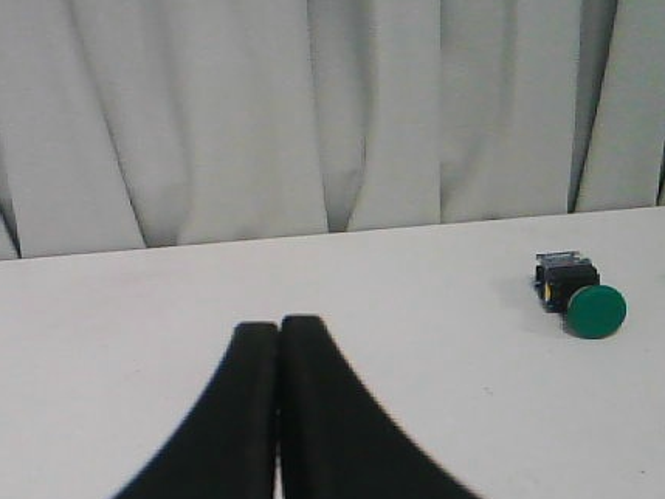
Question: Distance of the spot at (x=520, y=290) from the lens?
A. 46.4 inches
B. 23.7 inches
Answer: B.

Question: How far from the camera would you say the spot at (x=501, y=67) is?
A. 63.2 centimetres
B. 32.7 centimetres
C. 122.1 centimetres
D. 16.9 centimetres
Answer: A.

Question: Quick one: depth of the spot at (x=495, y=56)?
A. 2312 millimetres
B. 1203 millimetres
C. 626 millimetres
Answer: C.

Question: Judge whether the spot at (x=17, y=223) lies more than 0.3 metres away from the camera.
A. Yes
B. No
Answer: A.

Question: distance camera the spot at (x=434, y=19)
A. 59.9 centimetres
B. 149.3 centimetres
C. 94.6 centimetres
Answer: A.

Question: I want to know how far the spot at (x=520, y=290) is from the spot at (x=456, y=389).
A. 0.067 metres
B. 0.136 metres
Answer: B.

